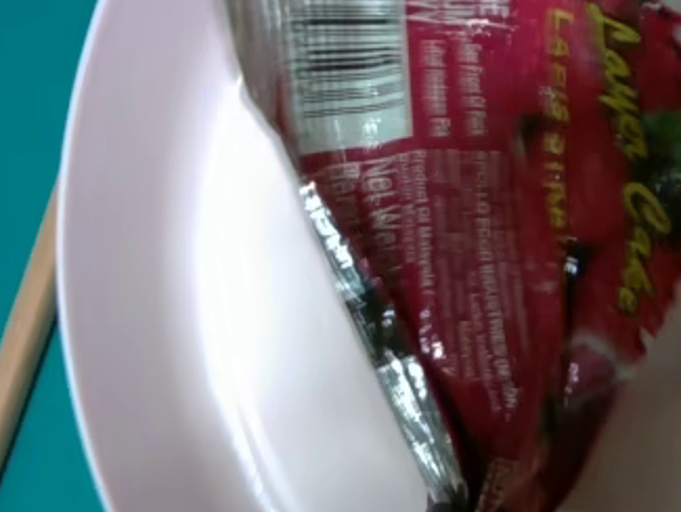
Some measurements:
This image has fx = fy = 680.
> Depth ordering question: the point at (57, 61) in front of the point at (371, 150) relative to the camera? Yes or no?
No
> ok so the point at (42, 313) and the point at (342, 424), which one is further away from the camera in this shot
The point at (42, 313)
> the depth at the point at (84, 271)? No need to be exact. Write numbers in words.
Twelve centimetres
